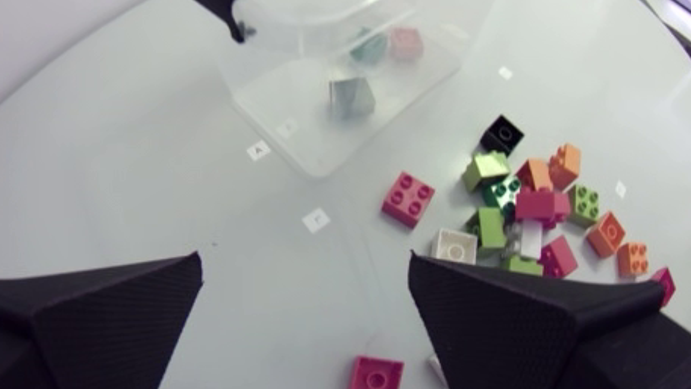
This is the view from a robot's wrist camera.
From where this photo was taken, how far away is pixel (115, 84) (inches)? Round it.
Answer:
13 in
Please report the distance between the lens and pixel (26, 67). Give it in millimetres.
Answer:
336 mm
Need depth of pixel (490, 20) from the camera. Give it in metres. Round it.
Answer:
0.40 m
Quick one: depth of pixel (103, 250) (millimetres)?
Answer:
251 mm
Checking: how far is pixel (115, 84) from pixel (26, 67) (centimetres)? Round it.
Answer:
23 cm
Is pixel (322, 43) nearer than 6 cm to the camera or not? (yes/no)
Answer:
no
